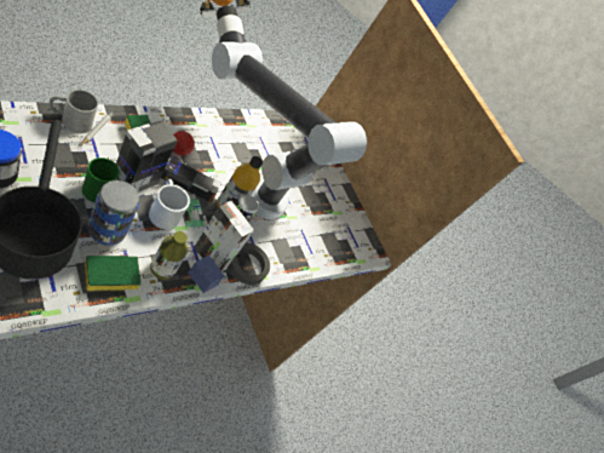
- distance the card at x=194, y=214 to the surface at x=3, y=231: 1.4 feet
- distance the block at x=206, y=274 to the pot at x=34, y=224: 1.3 feet
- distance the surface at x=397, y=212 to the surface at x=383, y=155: 0.6 feet
